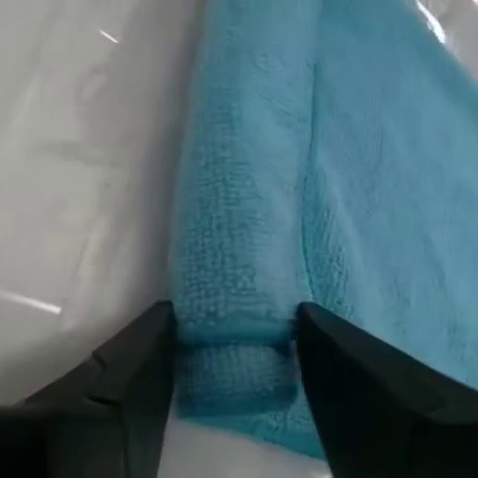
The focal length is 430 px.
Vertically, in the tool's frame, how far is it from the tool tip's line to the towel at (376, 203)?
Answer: up: 0.9 cm
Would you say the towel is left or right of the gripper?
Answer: right
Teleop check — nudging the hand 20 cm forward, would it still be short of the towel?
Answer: no
